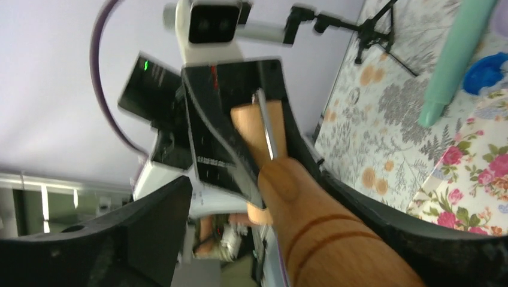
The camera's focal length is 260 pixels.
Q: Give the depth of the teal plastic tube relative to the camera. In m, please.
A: about 0.311 metres
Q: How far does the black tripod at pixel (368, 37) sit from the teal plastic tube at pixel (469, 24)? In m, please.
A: about 0.162 metres
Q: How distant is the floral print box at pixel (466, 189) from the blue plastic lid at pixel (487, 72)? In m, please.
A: about 0.138 metres
